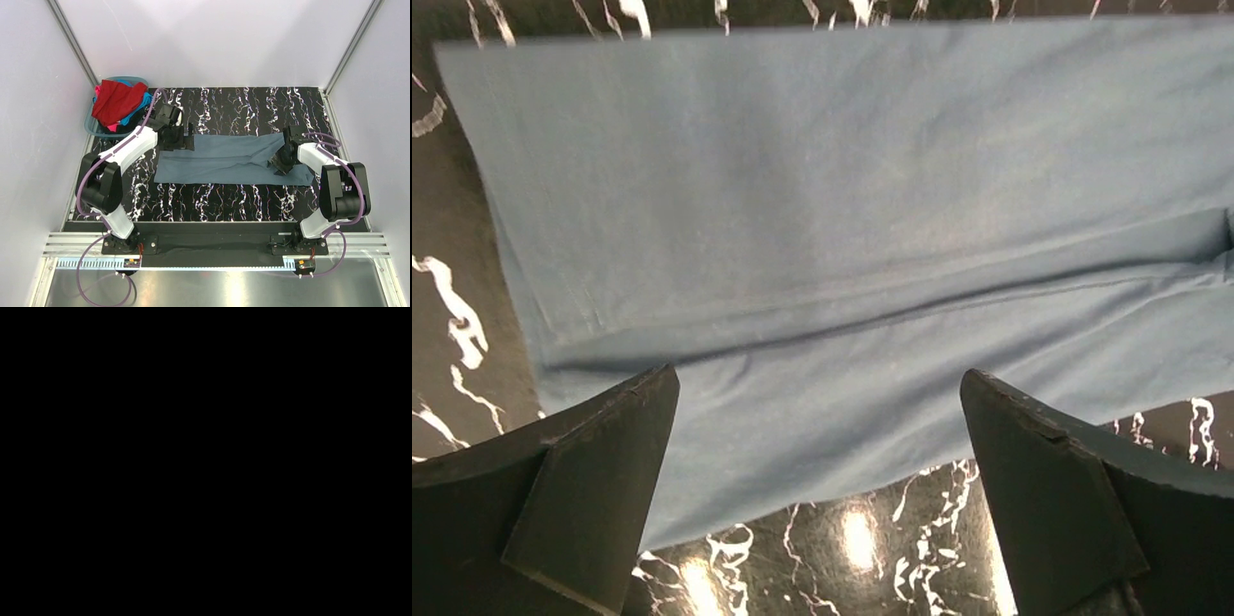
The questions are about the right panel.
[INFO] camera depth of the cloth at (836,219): 0.26 meters
